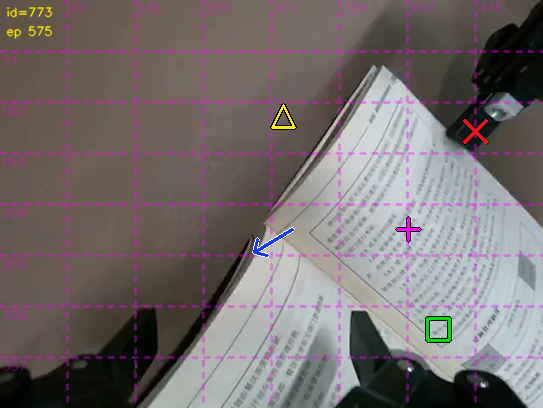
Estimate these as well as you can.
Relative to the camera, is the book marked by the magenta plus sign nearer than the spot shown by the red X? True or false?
True.
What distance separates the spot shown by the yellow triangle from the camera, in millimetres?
It's roughly 220 millimetres from the lens.
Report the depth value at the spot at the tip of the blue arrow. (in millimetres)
Its depth is about 167 millimetres.
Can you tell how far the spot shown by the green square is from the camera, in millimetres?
206 millimetres.
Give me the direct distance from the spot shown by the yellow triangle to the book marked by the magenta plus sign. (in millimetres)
I'd say 107 millimetres.
